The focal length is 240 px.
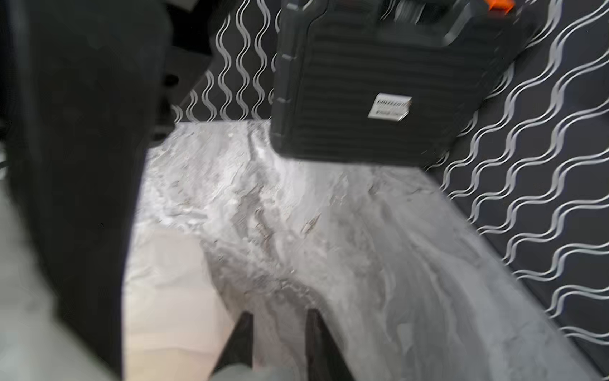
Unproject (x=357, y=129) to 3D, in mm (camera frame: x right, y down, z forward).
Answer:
(96, -107, 459)

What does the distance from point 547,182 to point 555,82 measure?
0.446 feet

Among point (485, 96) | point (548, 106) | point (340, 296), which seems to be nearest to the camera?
point (340, 296)

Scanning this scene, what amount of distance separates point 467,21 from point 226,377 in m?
0.458

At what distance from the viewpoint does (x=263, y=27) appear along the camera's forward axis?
0.491 m

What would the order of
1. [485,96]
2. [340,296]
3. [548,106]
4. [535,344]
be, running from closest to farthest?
[340,296]
[535,344]
[548,106]
[485,96]

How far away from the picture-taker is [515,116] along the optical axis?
431 mm

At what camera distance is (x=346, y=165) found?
0.525 m

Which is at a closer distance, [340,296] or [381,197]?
[340,296]

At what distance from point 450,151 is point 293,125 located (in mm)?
344

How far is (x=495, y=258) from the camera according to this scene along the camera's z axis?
0.456 meters

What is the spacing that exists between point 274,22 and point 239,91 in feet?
0.518

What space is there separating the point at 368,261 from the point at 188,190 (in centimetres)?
31.8

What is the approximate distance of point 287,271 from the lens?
1.142 feet

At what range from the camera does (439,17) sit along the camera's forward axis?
0.377 meters

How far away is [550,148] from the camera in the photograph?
1.305ft

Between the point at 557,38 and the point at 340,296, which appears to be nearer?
the point at 340,296

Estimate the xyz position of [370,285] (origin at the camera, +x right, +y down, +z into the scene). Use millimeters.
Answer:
(94, 128, 363)

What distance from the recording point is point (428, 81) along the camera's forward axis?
1.340ft

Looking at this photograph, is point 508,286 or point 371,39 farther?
point 508,286

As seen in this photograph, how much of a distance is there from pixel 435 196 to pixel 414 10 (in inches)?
12.42

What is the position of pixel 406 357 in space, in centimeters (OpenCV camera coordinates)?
(12.4, 19.2, 31.4)

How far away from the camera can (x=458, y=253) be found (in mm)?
435
